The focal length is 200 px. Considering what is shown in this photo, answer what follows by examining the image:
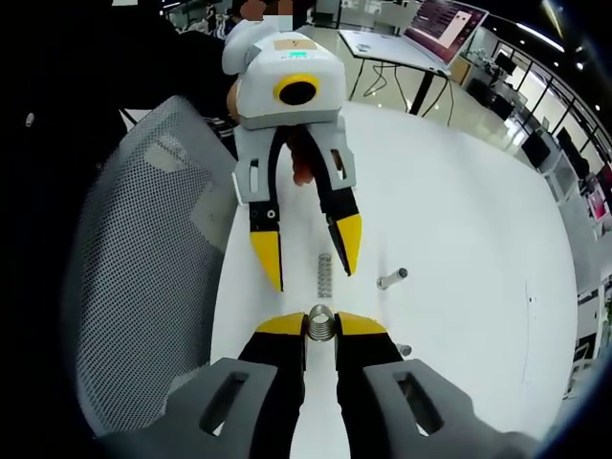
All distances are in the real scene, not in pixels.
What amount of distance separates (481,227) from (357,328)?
36.3cm

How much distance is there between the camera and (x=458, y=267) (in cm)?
25.1

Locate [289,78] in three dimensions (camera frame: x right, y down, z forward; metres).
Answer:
(-0.013, -0.078, 0.085)

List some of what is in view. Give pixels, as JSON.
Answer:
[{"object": "lit monitor", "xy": [446, 18]}]

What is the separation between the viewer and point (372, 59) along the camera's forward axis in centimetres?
31.7

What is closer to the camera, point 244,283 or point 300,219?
point 244,283

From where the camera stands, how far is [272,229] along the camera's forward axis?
0.143 metres

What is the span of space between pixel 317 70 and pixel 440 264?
285 millimetres

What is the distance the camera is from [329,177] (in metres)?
0.149

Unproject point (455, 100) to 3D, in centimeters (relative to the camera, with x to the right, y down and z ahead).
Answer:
(232.8, -206.3, 221.0)

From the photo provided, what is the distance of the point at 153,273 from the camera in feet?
0.558

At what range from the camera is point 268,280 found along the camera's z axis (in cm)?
23.5

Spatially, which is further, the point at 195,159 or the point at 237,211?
the point at 237,211

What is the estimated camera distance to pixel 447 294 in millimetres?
232

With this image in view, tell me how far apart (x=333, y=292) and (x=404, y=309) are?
0.317ft

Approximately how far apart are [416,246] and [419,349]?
146 mm

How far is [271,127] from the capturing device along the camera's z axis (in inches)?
5.31

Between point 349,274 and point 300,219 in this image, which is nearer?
point 349,274
